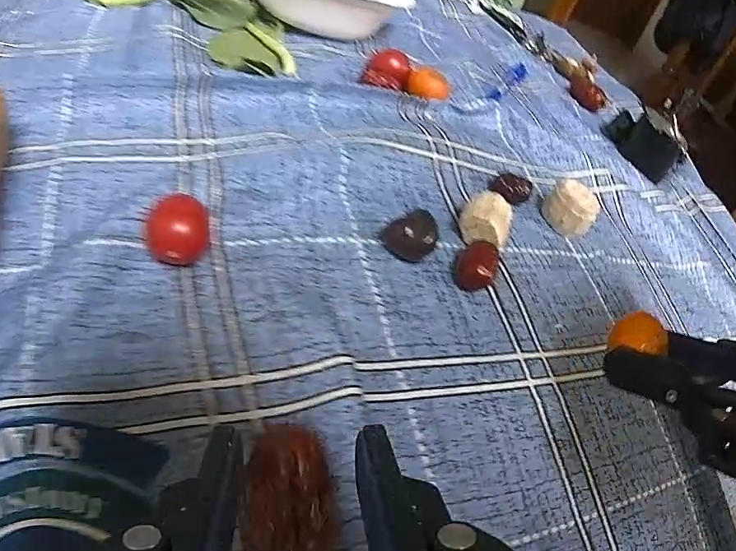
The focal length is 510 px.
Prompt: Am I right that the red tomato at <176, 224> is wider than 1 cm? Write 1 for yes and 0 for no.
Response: 1

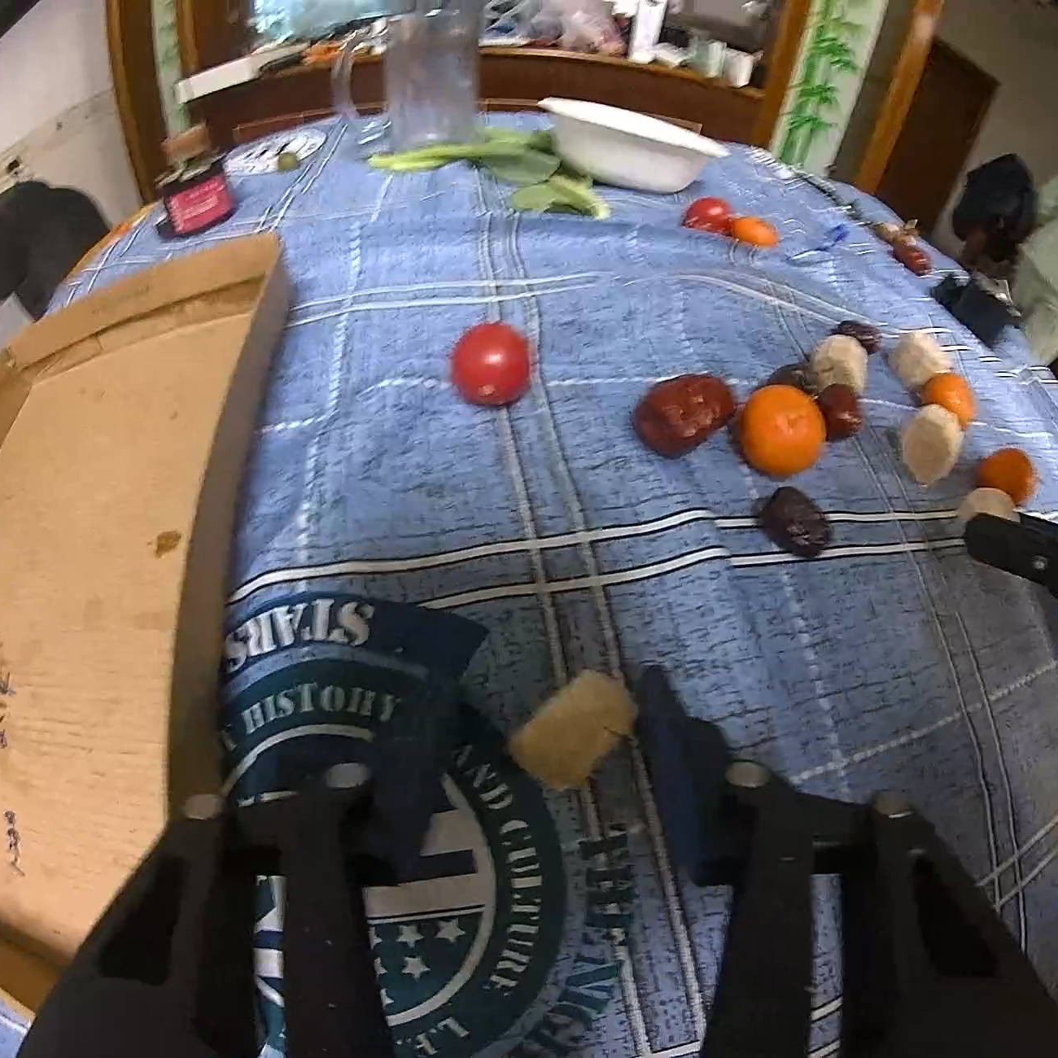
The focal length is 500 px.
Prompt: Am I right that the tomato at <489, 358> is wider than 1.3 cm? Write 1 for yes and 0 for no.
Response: 1

